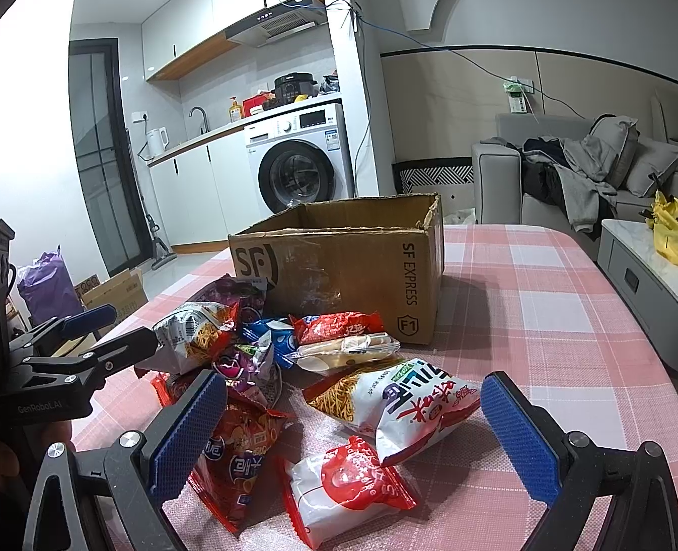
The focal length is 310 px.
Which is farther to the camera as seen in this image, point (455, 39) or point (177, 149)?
point (177, 149)

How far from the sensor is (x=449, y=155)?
2164mm

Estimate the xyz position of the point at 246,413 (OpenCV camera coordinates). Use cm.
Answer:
(-6.4, 9.4, 19.1)

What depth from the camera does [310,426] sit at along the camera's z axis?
0.776 ft

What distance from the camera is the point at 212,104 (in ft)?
8.61

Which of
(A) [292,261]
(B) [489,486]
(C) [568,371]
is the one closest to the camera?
(B) [489,486]

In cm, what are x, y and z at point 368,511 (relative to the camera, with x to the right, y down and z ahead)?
(1.6, 14.3, 14.7)

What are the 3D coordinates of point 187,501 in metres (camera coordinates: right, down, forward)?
(-0.123, 0.176, 0.174)

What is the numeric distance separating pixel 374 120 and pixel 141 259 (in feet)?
8.29

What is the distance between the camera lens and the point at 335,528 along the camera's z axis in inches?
5.53

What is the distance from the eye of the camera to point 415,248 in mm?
262

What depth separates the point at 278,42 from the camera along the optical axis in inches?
85.33

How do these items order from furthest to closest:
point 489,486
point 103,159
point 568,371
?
1. point 103,159
2. point 568,371
3. point 489,486

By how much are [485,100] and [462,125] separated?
28.2 centimetres

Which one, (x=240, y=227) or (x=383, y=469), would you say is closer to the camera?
(x=383, y=469)

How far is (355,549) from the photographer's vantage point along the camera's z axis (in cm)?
13.5

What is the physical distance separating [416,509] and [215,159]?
2.61 meters

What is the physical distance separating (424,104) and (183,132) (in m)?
2.50

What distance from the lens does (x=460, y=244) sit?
1.754 ft

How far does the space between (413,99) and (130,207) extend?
2760mm

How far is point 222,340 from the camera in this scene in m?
0.26

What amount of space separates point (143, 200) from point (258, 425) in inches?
125.97
